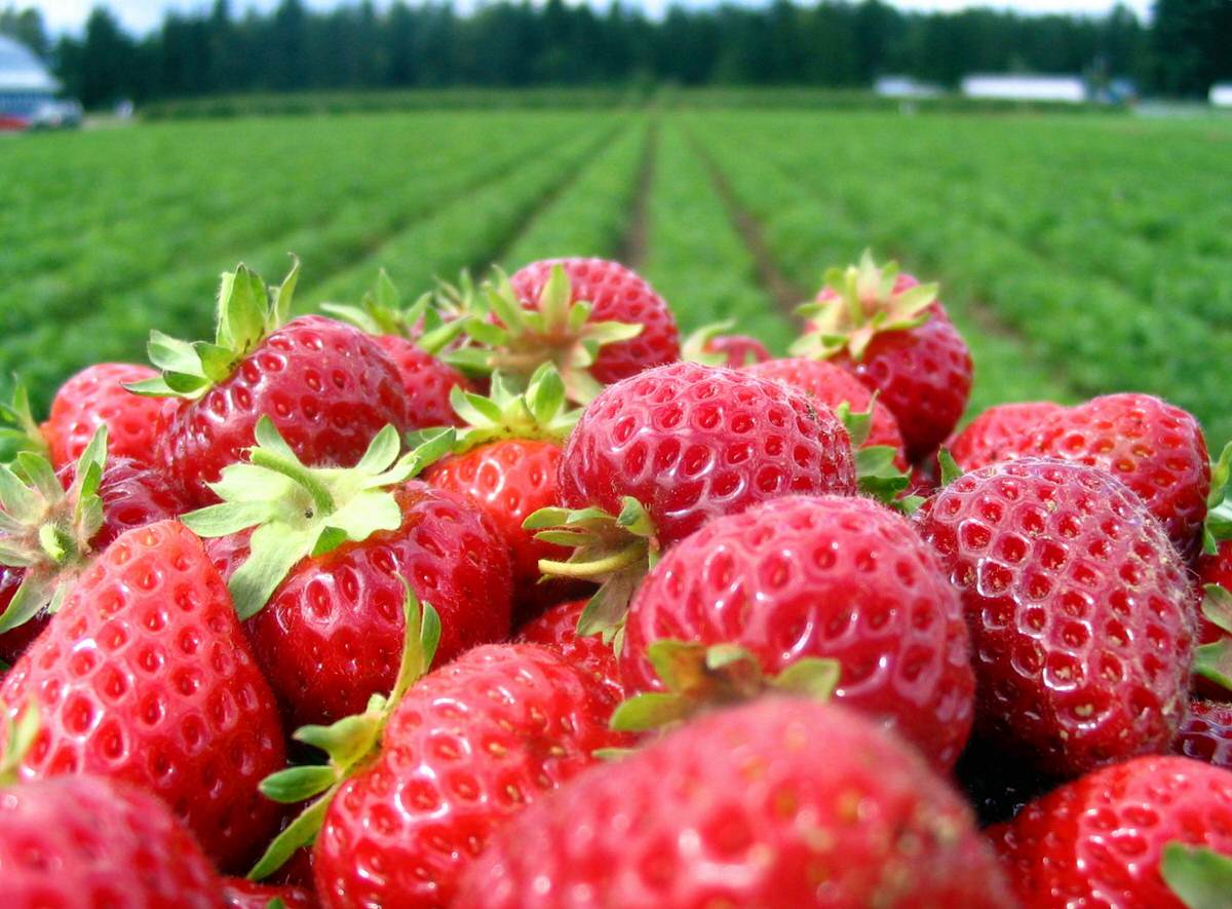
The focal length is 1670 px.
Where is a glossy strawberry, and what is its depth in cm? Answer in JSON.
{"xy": [749, 826], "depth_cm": 11.9}
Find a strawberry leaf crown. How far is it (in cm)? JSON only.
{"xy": [346, 743], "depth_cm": 15.9}
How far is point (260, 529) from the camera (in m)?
0.183
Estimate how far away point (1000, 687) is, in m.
0.167
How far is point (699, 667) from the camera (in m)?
0.143
